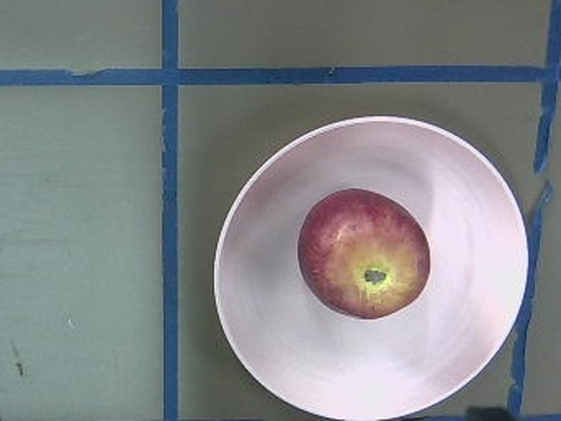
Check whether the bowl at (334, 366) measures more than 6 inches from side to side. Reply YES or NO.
YES

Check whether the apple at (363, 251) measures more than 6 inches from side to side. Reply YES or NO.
NO

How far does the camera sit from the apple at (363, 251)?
42.4 centimetres, roughly.

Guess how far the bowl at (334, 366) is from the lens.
I'd say 51.2 centimetres.

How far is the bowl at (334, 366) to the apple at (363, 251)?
Straight line: 11.7 centimetres.

